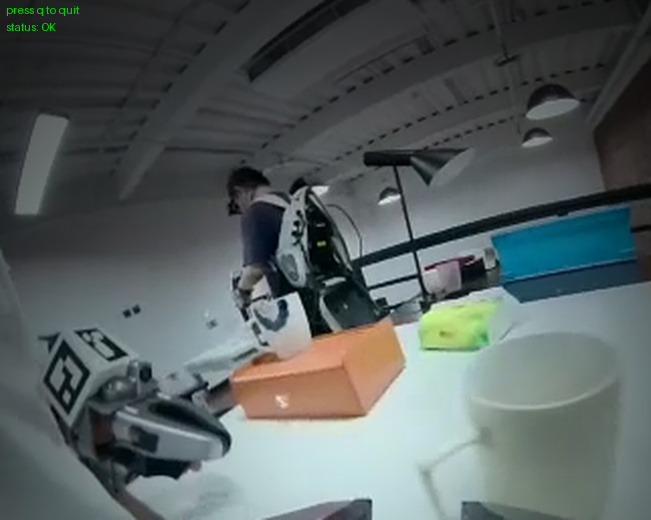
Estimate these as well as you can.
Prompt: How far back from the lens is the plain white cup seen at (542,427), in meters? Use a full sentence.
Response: The estimated depth of the plain white cup seen at (542,427) from the camera is 0.09 metres.

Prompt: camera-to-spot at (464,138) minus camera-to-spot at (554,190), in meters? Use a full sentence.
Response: From the viewpoint, the spot at (464,138) is farther than the spot at (554,190) by approximately 0.72 metres.

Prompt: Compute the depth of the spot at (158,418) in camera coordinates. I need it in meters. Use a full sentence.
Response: The camera is separated from the spot at (158,418) by 0.26 metres.

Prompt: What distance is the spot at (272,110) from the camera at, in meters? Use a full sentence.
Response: The spot at (272,110) sits 3.84 metres from the camera.

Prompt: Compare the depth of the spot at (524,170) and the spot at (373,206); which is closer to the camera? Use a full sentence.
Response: Looking at the spot at (524,170) and the spot at (373,206), the camera sits closer to the spot at (524,170).

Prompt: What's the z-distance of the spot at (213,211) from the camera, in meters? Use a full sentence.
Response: From the lens, the spot at (213,211) is about 4.72 metres away.

